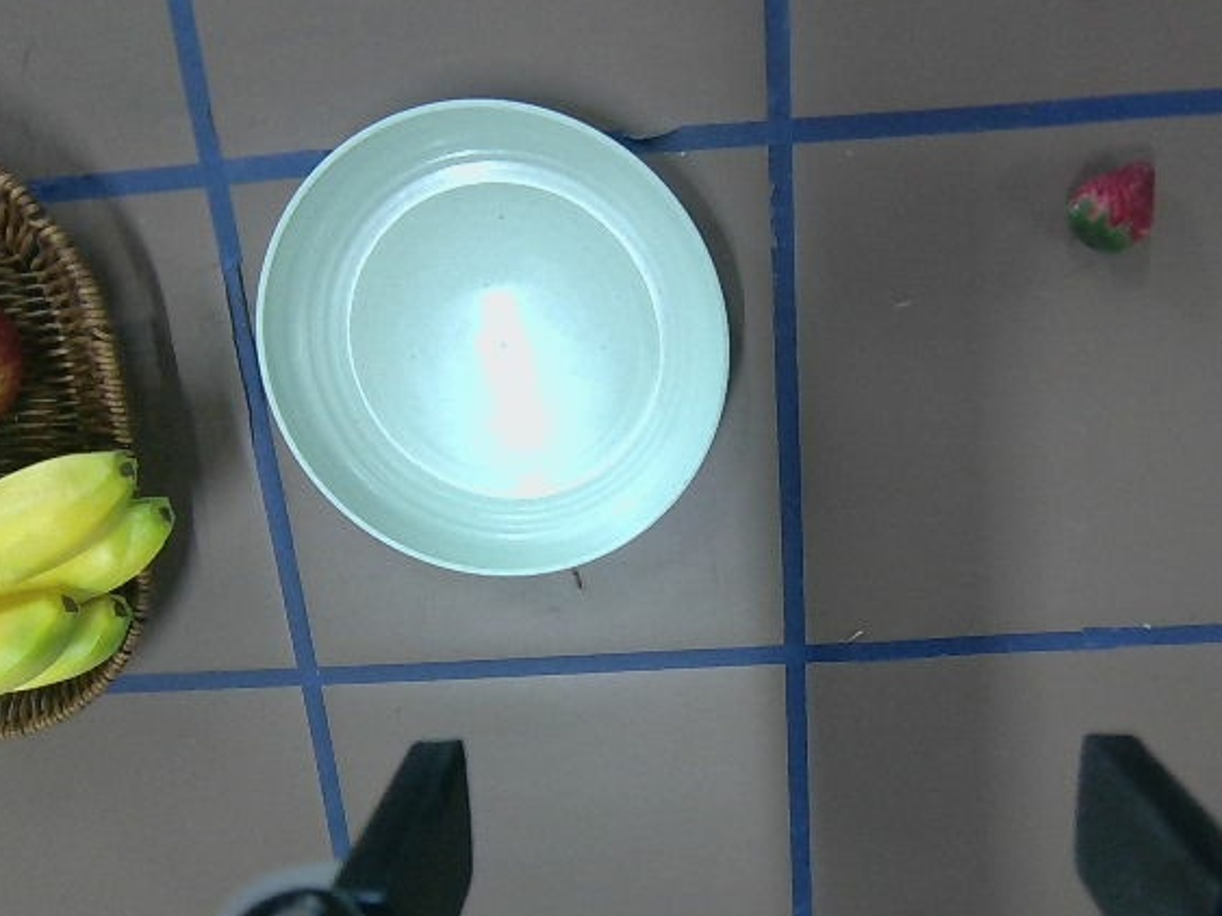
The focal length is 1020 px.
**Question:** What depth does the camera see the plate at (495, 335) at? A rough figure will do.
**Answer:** 44 cm

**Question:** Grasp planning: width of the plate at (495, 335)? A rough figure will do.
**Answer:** 20 cm

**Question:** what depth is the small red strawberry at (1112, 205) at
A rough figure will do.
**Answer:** 40 cm

